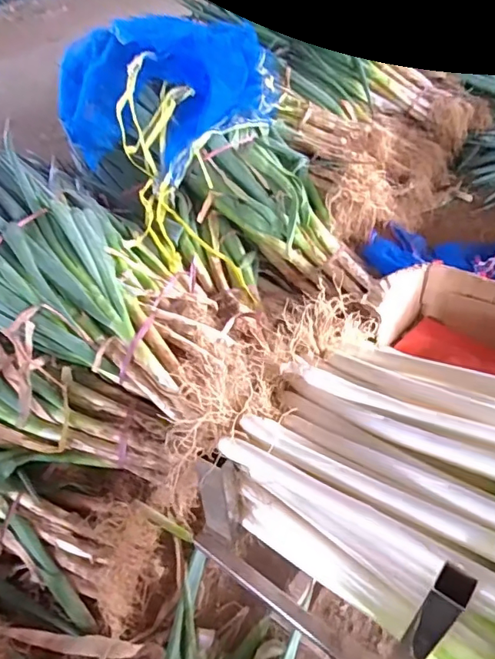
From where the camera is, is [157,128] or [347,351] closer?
[347,351]

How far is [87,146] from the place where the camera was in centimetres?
149.6

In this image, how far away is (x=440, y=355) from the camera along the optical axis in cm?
105.9

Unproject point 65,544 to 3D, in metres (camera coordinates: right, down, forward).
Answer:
(-0.306, 0.361, 0.847)

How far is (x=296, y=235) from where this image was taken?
4.085 ft

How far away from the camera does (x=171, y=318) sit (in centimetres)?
104.2

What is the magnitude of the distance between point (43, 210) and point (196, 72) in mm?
532

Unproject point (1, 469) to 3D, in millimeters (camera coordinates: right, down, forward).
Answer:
(-445, 254, 910)

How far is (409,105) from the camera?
1.856 metres

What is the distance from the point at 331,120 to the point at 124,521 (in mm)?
1349

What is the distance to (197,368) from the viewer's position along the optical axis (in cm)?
96.3

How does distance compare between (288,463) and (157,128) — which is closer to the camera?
(288,463)

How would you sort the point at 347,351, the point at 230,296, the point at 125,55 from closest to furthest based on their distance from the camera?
the point at 347,351 < the point at 230,296 < the point at 125,55

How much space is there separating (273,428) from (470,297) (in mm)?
730

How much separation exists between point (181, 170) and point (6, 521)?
90.8 cm

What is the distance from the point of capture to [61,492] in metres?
0.897

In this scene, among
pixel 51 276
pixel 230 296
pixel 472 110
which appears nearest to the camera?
pixel 51 276

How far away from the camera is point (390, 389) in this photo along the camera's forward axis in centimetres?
60.4

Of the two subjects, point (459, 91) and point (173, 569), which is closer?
point (173, 569)

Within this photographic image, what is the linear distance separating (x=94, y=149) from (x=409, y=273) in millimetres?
1003

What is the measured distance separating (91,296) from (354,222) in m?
0.702

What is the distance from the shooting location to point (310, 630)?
57.2 cm

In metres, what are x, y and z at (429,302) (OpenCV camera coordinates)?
(0.422, -0.063, 1.168)
